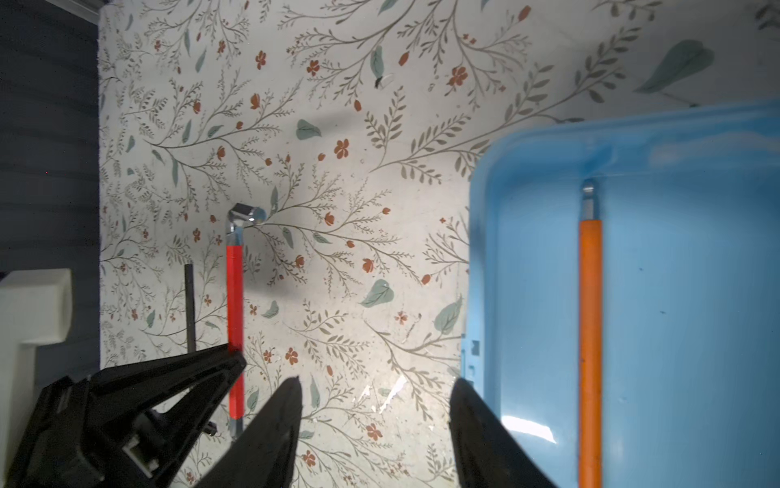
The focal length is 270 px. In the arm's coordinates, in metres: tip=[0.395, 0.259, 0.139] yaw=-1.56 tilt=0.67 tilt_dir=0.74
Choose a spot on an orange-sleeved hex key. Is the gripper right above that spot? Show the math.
Orange-sleeved hex key: at (589, 221)
Spot straight below the gripper: (451, 311)
Gap right in the picture ≈ 0.083 m
Gap up in the picture ≈ 0.061 m
Picture right, in the arm's axes = (cos(yaw), sin(yaw)) = (cos(-1.56), sin(-1.56)) = (0.011, -1.000)
Picture up, in the arm's axes = (-sin(yaw), cos(yaw)) = (1.000, 0.011)
Move = gap right · picture right + gap up · picture up = 0.083 · (0.011, -1.000) + 0.061 · (1.000, 0.011) = (0.062, -0.082) m
Target = tip + move = (0.395, 0.259) + (0.062, -0.082) = (0.457, 0.177) m
Distance to move = √(0.062² + (-0.082)²) = 0.103 m
Lined up (within 0.02 m)? 0.103 ≥ 0.02, so no
